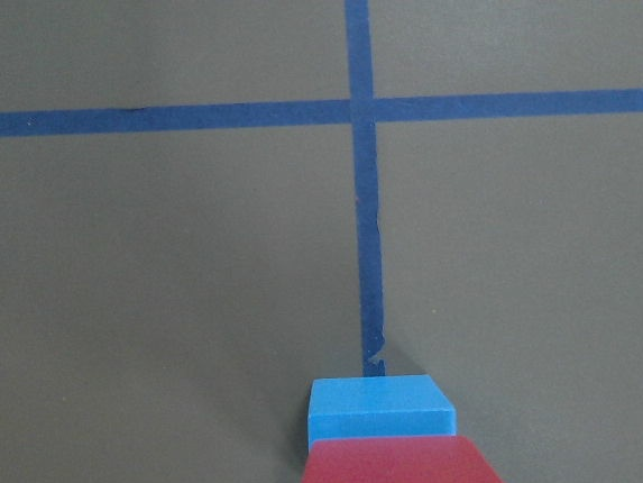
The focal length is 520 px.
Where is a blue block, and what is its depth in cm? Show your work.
Position in the image: (370, 407)
Opposite edges: (308, 413), (448, 400)
Size in the image = √((448 - 308)² + (413 - 400)²) = 141 px
Actual size ≈ 4.8 cm
Distance from the camera = focal length · actual size / size in the image = 520 · 4.8 / 141 = 17.7 cm
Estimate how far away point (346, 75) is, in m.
0.217
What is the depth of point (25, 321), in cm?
21.5
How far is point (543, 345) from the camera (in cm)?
22.7
